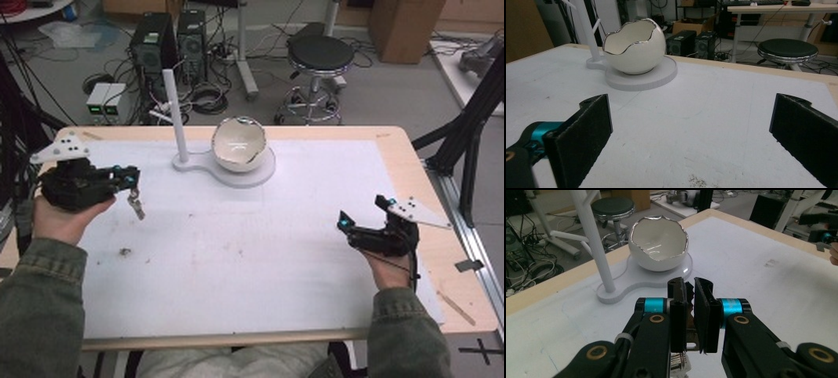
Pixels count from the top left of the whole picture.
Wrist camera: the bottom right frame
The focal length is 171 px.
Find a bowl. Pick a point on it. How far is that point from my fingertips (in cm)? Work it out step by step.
Where the fingertips would meet: pixel (686, 295), depth ≈ 11.4 cm
Bowl: pixel (659, 245), depth ≈ 42.9 cm
Ahead = object depth − fingertip depth = 42.9 − 11.4 = 31.5 cm
Right of the fingertips ≈ -4.2 cm
Down from the fingertips ≈ -10.5 cm
Straight-line distance = √(ahead² + right² + down²) = √(31.5² + (-4.2)² + (-10.5)²) = 33.5 cm
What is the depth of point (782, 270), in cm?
45.0
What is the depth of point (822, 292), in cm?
39.8
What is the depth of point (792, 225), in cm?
202.6
